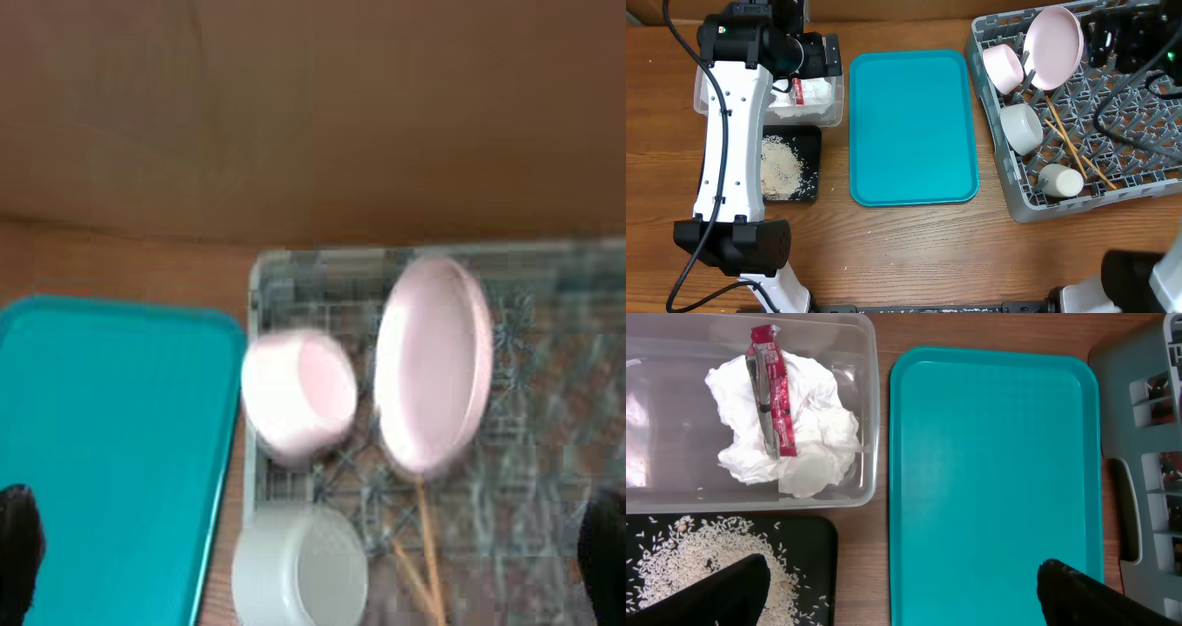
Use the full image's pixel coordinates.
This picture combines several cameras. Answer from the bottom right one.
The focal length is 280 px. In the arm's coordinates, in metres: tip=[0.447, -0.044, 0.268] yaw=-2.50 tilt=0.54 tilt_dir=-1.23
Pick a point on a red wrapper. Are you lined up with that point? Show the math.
Red wrapper: at (773, 387)
Going straight down, the gripper lands at: (867, 508)
Error right in the picture ≈ -0.096 m
Error up in the picture ≈ 0.123 m
Picture right, in the arm's axes = (cos(yaw), sin(yaw)) = (cos(-2.50), sin(-2.50)) = (-0.801, -0.598)
Picture up, in the arm's axes = (-sin(yaw), cos(yaw)) = (0.598, -0.801)
Move = error right × picture right + error up × picture up = -0.096 × (-0.801, -0.598) + 0.123 × (0.598, -0.801) = (0.150, -0.041) m
New position = tip + move = (0.447, -0.044) + (0.150, -0.041) = (0.597, -0.085) m
Distance to move = √(0.150² + (-0.041)²) = 0.156 m
Lined up (within 0.02 m)? 0.156 ≥ 0.02, so no
